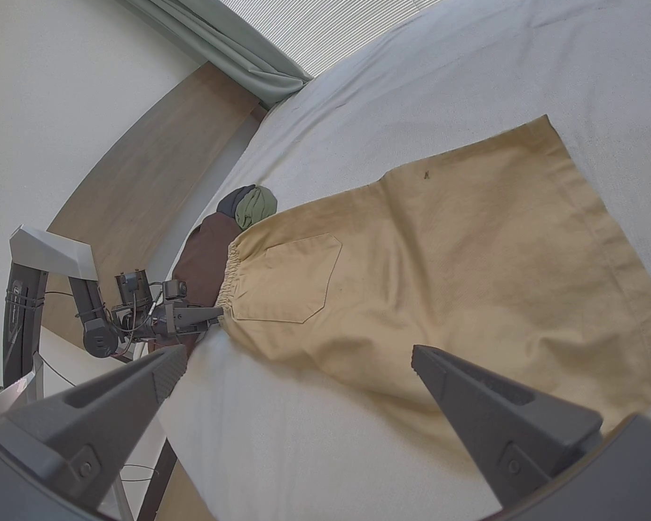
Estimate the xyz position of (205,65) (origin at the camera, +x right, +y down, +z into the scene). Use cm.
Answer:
(-64.3, -106.2, 97.7)

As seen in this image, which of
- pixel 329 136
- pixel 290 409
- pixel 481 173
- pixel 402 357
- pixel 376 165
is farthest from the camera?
pixel 329 136

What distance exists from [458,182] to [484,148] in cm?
4.5

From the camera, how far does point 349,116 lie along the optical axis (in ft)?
1.629

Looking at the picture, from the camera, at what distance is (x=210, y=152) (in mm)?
1006

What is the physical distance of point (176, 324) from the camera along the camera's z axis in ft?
1.031

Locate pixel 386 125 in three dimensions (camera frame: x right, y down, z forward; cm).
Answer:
(11.1, -23.1, 38.2)

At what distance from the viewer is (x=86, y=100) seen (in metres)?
0.597

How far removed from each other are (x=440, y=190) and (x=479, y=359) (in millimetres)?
152

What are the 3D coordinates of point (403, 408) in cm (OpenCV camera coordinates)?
(5.5, 10.3, 15.5)

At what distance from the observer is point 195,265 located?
0.507 meters

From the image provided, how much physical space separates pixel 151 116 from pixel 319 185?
3.227 ft

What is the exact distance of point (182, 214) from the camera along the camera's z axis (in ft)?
2.992

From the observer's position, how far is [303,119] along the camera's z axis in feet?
2.302

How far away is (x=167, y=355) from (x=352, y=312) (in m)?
0.163

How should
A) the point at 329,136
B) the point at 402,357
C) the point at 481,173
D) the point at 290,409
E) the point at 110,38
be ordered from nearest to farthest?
1. the point at 402,357
2. the point at 481,173
3. the point at 290,409
4. the point at 329,136
5. the point at 110,38

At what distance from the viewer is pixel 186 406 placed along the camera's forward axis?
35.2 cm

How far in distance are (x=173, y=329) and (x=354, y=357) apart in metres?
0.271

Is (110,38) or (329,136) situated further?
(110,38)

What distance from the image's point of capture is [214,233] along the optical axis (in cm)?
54.6

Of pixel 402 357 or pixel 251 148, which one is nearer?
pixel 402 357

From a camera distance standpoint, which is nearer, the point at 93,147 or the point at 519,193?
the point at 519,193

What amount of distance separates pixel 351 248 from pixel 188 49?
1.481 metres
